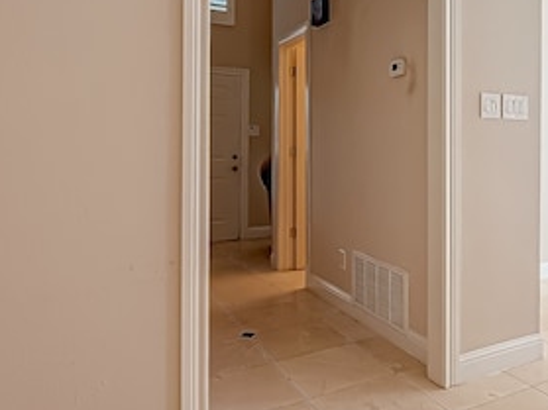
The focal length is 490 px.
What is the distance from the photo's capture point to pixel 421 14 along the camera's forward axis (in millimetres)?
2447

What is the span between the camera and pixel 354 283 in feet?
11.3

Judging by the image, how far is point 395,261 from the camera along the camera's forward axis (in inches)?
116

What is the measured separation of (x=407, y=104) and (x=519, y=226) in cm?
92

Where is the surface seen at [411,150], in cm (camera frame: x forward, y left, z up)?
(268, -79, 31)

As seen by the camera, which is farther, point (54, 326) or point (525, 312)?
point (525, 312)

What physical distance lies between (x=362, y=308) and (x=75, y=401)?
1866 mm

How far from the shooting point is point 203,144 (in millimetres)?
1943

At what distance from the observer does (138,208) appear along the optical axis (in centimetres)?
191

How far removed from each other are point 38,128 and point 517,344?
2377 mm

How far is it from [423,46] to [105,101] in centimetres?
154

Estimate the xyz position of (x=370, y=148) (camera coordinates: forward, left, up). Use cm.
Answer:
(314, -64, 37)

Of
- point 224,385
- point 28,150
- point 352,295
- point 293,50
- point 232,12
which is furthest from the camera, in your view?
point 232,12

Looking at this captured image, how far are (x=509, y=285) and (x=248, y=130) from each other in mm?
4687

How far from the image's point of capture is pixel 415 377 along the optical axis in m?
2.56

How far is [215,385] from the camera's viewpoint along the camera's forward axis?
2762mm

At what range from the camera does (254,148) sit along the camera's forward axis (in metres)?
6.74

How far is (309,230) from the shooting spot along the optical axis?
4.20 m

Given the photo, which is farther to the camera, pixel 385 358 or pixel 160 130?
pixel 385 358

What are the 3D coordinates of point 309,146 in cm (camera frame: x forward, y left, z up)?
(415, -33, 50)

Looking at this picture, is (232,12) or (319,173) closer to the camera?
(319,173)

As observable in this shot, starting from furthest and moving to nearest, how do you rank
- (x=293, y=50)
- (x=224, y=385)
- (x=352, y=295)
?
1. (x=293, y=50)
2. (x=352, y=295)
3. (x=224, y=385)

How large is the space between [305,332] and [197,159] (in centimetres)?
176
